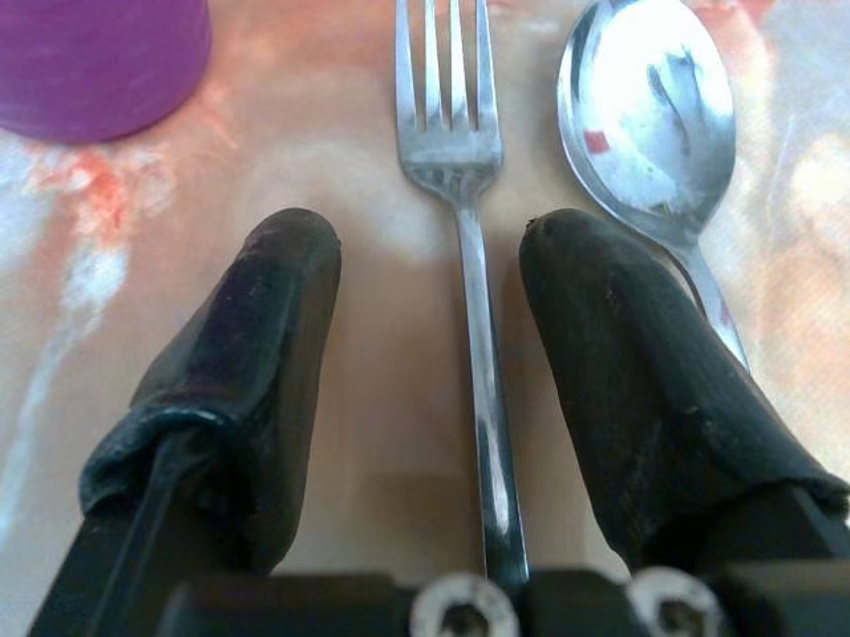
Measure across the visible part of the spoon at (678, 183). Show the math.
True size ≈ 3.2 cm
Edge pixels: (585, 187), (729, 181)
Apparent size = √((729 − 585)² + (187 − 181)²) = 144 px
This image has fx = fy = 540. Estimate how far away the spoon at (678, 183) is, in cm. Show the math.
Depth = focal length × true size ÷ apparent size = 540 × 3.2 ÷ 144 = 12.0 cm
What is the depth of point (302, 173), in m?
0.119
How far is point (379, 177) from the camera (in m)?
0.119
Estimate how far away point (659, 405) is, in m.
0.058
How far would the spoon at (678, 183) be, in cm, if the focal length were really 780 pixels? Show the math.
Depth = focal length × true size ÷ apparent size = 780 × 3.2 ÷ 144 = 17.3 cm
